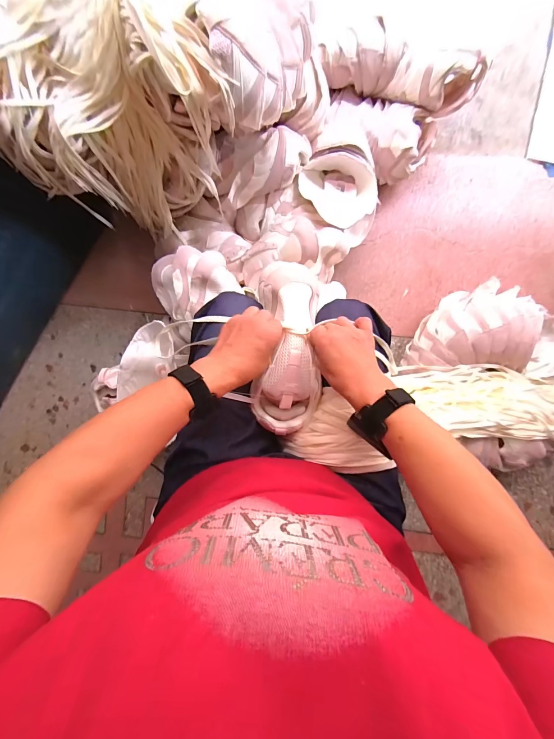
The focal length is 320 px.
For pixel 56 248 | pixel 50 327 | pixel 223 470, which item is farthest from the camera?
pixel 50 327

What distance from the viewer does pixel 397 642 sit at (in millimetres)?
146

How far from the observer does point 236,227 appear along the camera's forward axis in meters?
0.815

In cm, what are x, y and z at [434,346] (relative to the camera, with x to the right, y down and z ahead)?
(37.3, -5.3, 75.7)

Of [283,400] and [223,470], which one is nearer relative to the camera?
[223,470]

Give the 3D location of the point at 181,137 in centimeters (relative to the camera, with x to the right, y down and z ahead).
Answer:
(-18.8, -45.2, 62.6)

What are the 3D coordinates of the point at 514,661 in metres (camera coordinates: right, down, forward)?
(0.141, 0.173, 0.185)

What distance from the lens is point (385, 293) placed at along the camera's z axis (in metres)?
0.883

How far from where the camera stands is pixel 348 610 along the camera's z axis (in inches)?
6.17

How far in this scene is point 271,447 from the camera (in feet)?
1.598

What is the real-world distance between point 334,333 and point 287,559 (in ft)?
0.885

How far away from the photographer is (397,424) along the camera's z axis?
317mm

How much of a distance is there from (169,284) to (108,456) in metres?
0.521

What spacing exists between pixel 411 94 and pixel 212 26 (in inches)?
20.10

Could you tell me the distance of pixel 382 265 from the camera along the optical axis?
0.876 metres

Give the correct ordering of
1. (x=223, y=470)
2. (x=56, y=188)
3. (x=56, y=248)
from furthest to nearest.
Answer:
(x=56, y=248) > (x=56, y=188) > (x=223, y=470)

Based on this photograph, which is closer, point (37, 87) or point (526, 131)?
point (37, 87)

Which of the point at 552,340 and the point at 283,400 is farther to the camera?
the point at 552,340

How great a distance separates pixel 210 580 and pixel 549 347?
101.2 cm

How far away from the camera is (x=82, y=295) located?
90.9cm

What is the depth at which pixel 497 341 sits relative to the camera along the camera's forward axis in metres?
0.708

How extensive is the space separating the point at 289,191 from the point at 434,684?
2.782ft

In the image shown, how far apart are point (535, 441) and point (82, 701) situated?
2.863ft
